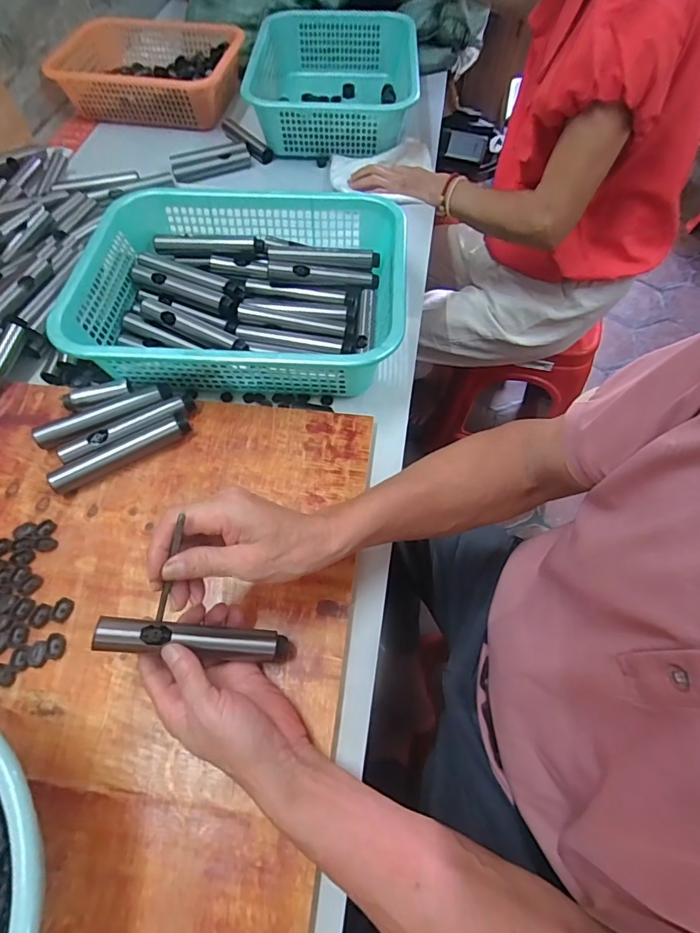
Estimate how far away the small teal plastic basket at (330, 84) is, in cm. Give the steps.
Endpoints: (240, 87), (420, 86)
Physical size: about 35.1 cm
Size in the image = sqrt((420 - 240)^2 + (87 - 86)^2) = 180 px
Focal length: about 470 px
Depth = focal length * physical size / size in the image = 470 * 35.1 / 180 = 91.7 cm
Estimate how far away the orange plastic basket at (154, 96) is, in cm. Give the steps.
Endpoints: (42, 62), (237, 80)
Physical size: about 39.4 cm
Size in the image = sqrt((237 - 42)^2 + (80 - 62)^2) = 196 px
Depth = focal length * physical size / size in the image = 470 * 39.4 / 196 = 94.5 cm
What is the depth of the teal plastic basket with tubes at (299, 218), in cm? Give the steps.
Endpoints: (56, 298), (407, 313)
Physical size: about 43.8 cm
Size in the image = sqrt((407 - 56)^2 + (313 - 298)^2) = 351 px
Depth = focal length * physical size / size in the image = 470 * 43.8 / 351 = 58.6 cm
